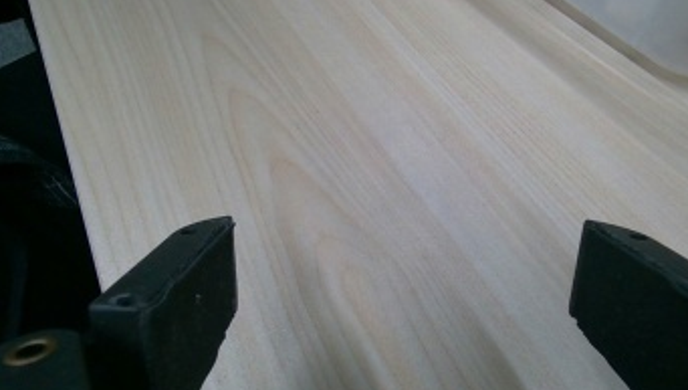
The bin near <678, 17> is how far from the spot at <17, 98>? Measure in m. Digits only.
0.350

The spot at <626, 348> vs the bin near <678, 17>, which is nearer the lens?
spot at <626, 348>

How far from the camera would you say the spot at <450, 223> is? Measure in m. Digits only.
0.145

